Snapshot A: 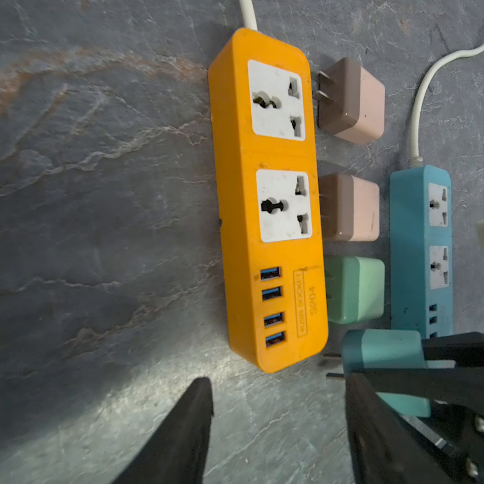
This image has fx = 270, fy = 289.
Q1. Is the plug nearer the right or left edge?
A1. right

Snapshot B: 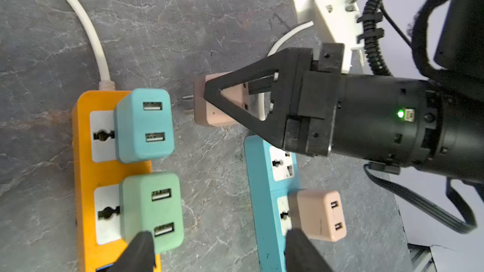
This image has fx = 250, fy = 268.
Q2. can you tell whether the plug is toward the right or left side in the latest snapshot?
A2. left

